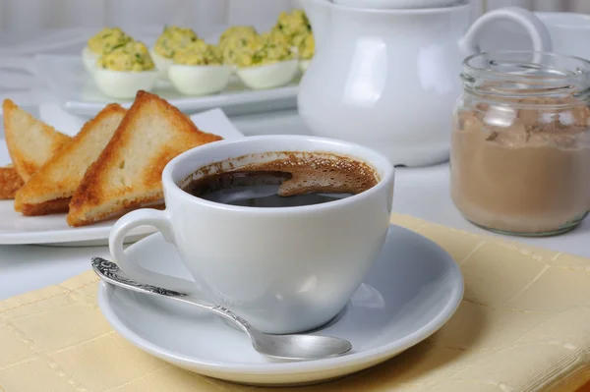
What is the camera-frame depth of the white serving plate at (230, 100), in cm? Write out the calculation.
Edge pixels: (46, 83), (296, 103)
True size across the line of sight ≈ 18.5 cm
Apparent size = sqrt((296 - 46)^2 + (103 - 83)^2) = 251 px
Focal length ≈ 1460 px
Distance = focal length * true size / apparent size = 1460 * 18.5 / 251 = 107.6 cm
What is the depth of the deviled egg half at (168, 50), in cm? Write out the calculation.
Edge pixels: (192, 29), (158, 71)
True size across the line of sight ≈ 4.1 cm
Apparent size = sqrt((192 - 158)^2 + (71 - 29)^2) = 54 px
Distance = focal length * true size / apparent size = 1460 * 4.1 / 54 = 110.9 cm
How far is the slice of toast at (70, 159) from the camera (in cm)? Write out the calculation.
Edge pixels: (126, 109), (29, 215)
True size across the line of sight ≈ 8.3 cm
Apparent size = sqrt((126 - 29)^2 + (215 - 109)^2) = 144 px
Distance = focal length * true size / apparent size = 1460 * 8.3 / 144 = 84.2 cm
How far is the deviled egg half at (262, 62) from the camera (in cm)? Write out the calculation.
Edge pixels: (235, 64), (298, 64)
True size across the line of sight ≈ 4.7 cm
Apparent size = 298 - 235 = 63 px
Distance = focal length * true size / apparent size = 1460 * 4.7 / 63 = 108.9 cm
